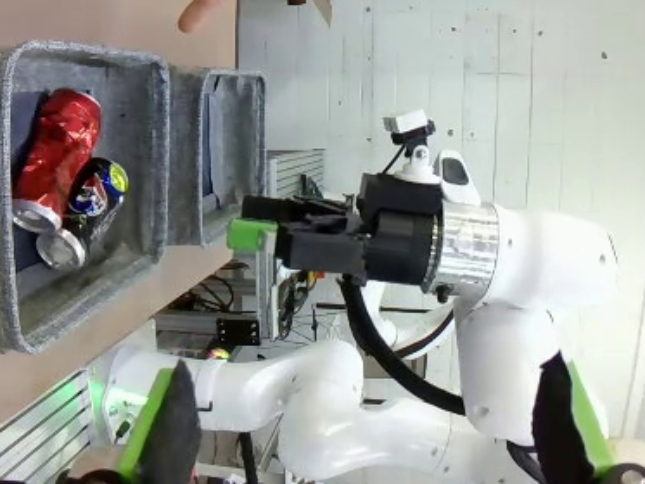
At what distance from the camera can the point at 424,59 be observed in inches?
131.90

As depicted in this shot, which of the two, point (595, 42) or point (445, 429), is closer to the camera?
point (445, 429)

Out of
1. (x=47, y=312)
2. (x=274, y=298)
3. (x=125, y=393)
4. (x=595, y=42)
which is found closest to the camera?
(x=47, y=312)

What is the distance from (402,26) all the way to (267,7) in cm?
80.2

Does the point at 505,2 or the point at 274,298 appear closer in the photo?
the point at 274,298

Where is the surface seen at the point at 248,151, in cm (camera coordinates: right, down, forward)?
(-12.0, -14.5, 99.8)

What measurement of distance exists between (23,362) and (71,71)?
27.7cm

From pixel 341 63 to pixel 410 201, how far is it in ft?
10.178

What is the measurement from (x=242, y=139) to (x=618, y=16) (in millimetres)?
2955

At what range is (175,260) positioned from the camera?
34.27 inches

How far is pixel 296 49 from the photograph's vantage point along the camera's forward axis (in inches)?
137.12

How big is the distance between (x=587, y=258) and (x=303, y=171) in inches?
78.78

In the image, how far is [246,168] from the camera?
1.006 metres

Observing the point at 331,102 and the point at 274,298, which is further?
the point at 331,102

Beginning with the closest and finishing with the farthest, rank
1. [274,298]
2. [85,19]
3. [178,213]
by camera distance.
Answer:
[85,19]
[178,213]
[274,298]

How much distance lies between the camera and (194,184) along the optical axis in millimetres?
725

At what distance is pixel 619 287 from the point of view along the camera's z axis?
132.15 inches

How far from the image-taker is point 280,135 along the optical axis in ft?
11.665

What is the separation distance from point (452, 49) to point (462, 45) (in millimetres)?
62

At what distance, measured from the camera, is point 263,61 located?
3526 millimetres

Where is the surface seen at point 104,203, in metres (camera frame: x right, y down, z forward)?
(-0.206, -0.035, 0.569)

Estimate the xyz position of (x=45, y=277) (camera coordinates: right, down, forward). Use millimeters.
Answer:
(-257, 35, 546)

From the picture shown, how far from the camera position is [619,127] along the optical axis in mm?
3206
